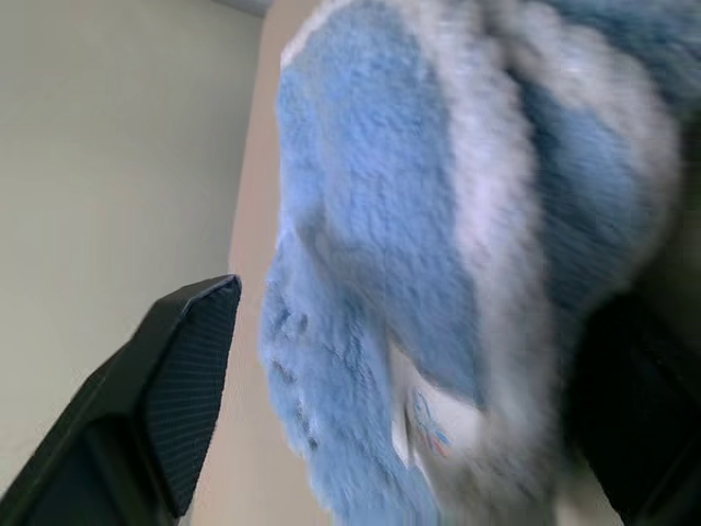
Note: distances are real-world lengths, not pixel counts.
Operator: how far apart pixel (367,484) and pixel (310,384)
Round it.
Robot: approximately 3 cm
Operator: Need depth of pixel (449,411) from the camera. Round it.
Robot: approximately 7 cm
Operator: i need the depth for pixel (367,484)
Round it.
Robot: approximately 11 cm
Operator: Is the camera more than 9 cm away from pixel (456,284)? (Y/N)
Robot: N
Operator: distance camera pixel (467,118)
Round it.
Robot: approximately 6 cm
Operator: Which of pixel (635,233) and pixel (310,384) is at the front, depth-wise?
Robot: pixel (635,233)
